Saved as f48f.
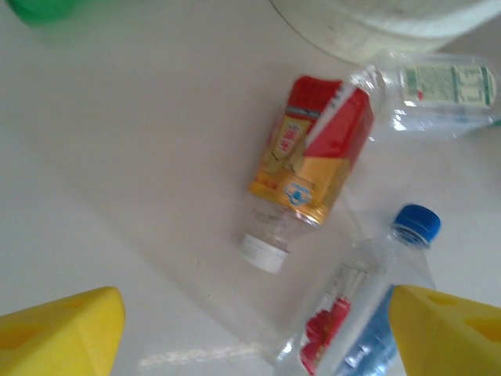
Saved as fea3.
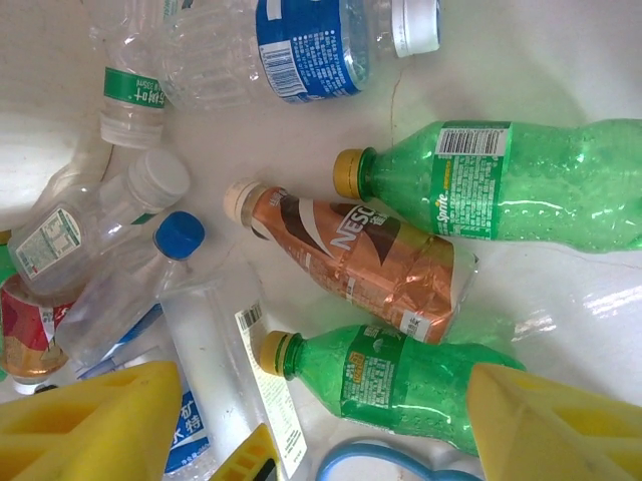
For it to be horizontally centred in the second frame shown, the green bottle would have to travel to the left.
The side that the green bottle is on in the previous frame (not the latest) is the left.
